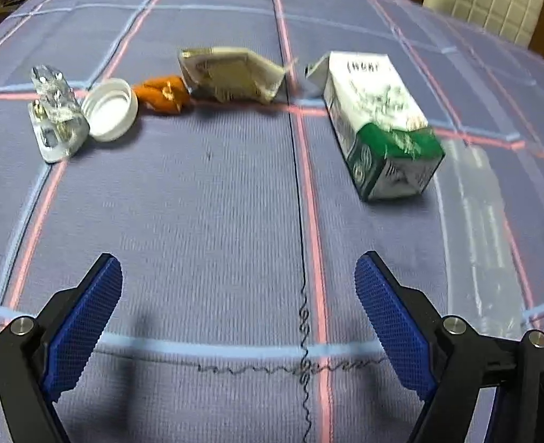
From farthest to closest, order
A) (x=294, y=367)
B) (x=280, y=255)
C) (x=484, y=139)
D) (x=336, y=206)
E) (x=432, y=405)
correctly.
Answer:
(x=484, y=139) → (x=336, y=206) → (x=280, y=255) → (x=294, y=367) → (x=432, y=405)

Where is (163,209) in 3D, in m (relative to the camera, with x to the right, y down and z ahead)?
(-0.057, -0.006, 0.168)

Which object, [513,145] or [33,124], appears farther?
[513,145]

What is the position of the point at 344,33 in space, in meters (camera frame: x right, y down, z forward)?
(0.086, -0.206, 0.322)

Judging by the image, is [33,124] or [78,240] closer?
[78,240]

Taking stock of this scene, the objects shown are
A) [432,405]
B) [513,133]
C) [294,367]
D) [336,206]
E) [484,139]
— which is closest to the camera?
[432,405]

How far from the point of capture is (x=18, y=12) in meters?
0.267

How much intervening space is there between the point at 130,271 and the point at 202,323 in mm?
43

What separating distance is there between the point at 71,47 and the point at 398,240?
312mm

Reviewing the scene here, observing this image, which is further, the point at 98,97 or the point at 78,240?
the point at 98,97

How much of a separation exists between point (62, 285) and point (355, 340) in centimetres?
14.3

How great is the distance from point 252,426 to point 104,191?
0.463 ft

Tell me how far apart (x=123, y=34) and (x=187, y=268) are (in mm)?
241

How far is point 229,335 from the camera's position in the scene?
0.141 meters

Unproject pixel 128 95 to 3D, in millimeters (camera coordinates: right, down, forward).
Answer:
(-87, -75, 178)

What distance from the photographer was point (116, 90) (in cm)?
18.1

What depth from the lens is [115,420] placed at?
0.110 m

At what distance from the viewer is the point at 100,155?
17.8 centimetres

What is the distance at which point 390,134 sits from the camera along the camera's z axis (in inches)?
6.86

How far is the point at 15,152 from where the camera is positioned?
16.6 cm

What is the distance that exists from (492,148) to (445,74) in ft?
0.392

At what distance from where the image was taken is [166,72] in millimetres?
230

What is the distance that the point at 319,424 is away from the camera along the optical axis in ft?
0.413
